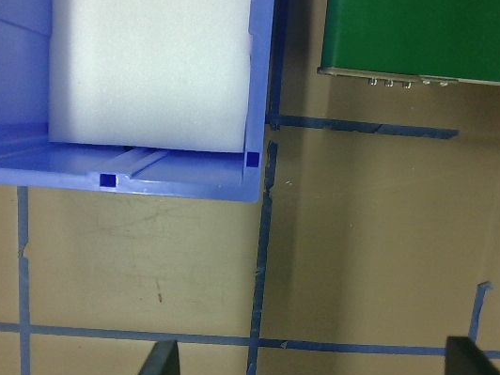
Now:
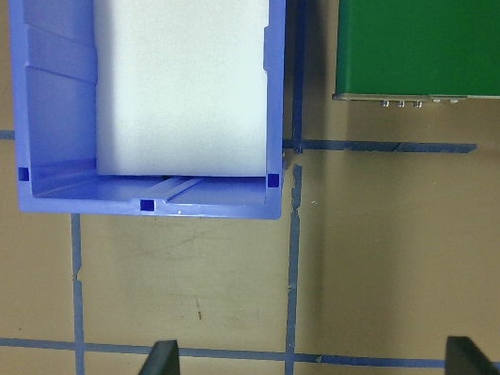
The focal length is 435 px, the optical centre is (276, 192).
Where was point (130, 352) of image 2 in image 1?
[82, 336]
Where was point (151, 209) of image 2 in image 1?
[113, 184]
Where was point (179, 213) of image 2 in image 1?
[144, 191]
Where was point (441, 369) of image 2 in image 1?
[404, 356]
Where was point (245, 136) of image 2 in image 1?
[219, 108]
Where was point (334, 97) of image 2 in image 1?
[319, 71]
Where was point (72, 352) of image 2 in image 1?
[16, 335]
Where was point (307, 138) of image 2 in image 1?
[285, 114]
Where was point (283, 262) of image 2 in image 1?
[252, 245]
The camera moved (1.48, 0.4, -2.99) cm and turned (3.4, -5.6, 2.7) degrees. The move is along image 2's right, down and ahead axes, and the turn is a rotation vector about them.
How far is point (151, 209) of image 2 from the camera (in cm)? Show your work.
In image 1: (113, 184)
Lens distortion: small
Corrected for the turn = (113, 184) rotated by (-3.4, 5.6, -2.7) degrees = (160, 216)
Disparity in x = 160 − 151 = 9 px, too small to triangulate
Depth ≈ 33.0 cm
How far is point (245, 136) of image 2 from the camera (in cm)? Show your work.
In image 1: (219, 108)
Lens distortion: small
Corrected for the turn = (219, 108) rotated by (-3.4, 5.6, -2.7) degrees = (259, 137)
Disparity in x = 259 − 245 = 14 px
Pixels from centre = 259 − 276 = -17 px
Depth = (focal length × move right − pixels from centre × move ahead) / disparity = (435 × 1.48 − (-17) × (-2.99)) / 14 = (643.8 − 50.83) / 14 = 592.97 / 14 = 42.4 cm
